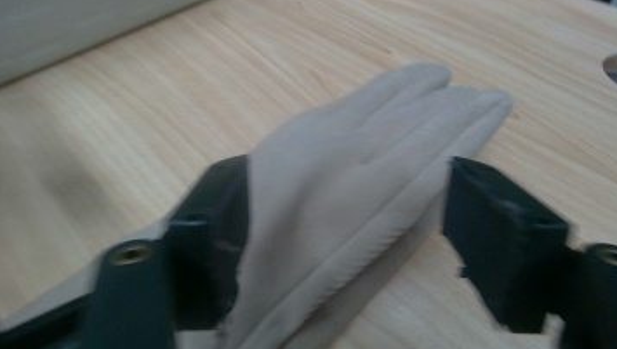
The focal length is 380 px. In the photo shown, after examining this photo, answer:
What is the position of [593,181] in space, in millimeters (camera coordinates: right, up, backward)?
(155, -4, -203)

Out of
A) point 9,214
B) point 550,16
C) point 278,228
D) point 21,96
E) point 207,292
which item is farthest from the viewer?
point 550,16

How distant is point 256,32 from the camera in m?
0.293

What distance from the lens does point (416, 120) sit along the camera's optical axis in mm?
184

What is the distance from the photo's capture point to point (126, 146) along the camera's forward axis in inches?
8.67

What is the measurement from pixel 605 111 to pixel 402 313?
0.638 feet

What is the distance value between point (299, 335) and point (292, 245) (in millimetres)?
36

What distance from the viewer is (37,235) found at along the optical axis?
0.606 ft

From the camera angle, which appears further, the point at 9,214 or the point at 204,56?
the point at 204,56

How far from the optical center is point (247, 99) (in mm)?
245

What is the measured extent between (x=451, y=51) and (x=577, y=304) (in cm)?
24.8

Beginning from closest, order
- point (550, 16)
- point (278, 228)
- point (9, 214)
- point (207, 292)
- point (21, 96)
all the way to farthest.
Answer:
1. point (207, 292)
2. point (278, 228)
3. point (9, 214)
4. point (21, 96)
5. point (550, 16)

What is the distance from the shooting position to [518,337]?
15.4 centimetres

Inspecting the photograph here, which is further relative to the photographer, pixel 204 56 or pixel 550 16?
pixel 550 16

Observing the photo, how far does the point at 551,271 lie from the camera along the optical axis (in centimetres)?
7.3

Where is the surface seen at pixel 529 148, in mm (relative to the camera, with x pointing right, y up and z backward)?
(129, 15, -218)

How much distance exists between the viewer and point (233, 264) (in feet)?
0.283

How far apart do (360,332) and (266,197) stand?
68 mm

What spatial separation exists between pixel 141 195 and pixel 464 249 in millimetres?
166

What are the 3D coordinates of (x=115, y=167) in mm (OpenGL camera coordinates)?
(-108, 4, -211)

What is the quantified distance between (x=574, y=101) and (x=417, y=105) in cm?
12.8

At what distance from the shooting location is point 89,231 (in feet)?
0.610

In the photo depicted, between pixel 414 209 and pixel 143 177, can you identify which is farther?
pixel 143 177
